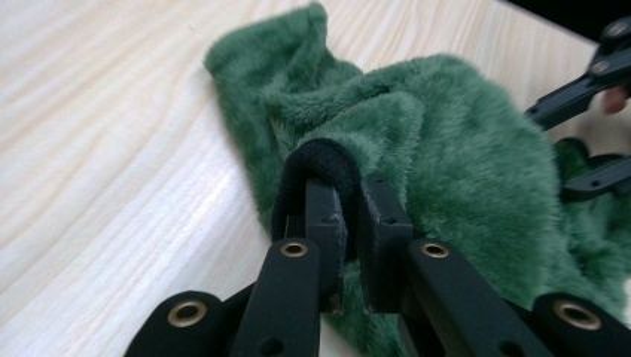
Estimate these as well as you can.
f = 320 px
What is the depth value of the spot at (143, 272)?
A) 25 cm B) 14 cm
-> B)
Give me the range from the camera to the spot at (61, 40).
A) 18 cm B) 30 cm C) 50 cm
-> A)
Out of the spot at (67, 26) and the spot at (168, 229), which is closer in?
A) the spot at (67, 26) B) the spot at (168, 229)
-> B)
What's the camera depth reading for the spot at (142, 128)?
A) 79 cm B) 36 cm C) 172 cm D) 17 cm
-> D)
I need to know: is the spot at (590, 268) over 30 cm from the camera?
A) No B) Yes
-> A)
